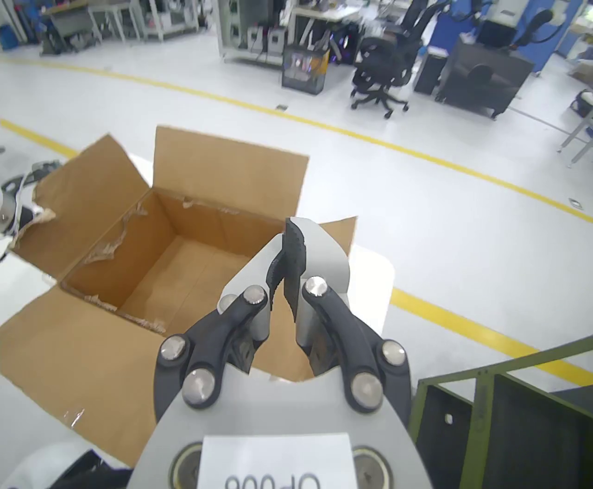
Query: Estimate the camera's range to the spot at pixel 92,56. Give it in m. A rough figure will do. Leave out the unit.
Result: 3.10
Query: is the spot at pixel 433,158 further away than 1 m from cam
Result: yes
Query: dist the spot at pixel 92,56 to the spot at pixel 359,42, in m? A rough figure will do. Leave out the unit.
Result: 4.00
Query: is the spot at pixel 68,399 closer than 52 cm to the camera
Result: yes
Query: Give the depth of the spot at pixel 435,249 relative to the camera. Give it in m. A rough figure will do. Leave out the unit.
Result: 1.32
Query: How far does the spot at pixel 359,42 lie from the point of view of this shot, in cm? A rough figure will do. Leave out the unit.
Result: 298
